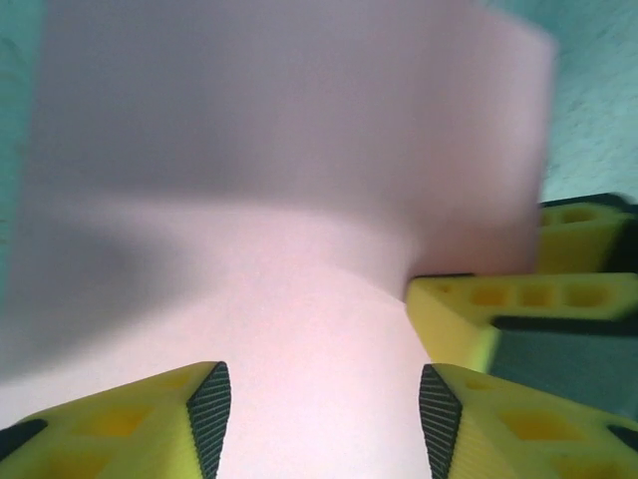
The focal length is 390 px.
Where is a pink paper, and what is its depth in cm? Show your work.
Location: (249, 167)
Opposite edges: (22, 203), (532, 261)
Span in the image = sqrt((532 - 22)^2 + (261 - 203)^2) = 513 px
Real span: about 15.1 cm
Distance from the camera = focal length * real span / span in the image = 390 * 15.1 / 513 = 11.5 cm
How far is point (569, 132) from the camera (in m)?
0.211
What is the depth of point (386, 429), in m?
0.204
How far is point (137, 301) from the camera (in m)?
0.101
